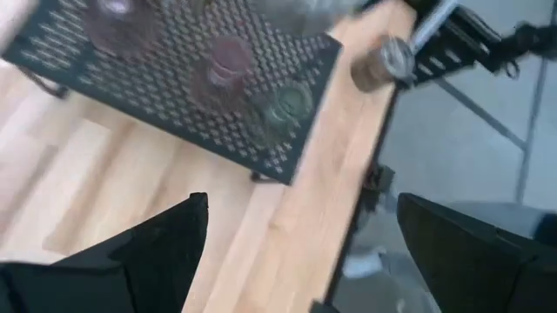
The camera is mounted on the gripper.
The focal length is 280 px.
Prompt: To point my fingers straight at the green holder seen at <287, 103>, up or down in my image? Reply in plain English.
Response: To point right at the green holder seen at <287, 103>, the image-frame shift for the gripper is up.

Prompt: Is the gripper to the left of the pink holder seen at <228, 63> in the image? Answer yes or no.
Response: No

Prompt: which direction should the robot hand go, and how much, to face the tray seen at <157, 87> straight on
In cm, please. Reply in plain English.
Response: Depth aside, aligning with the tray needs a move of 15 cm to the left and 2 cm up.

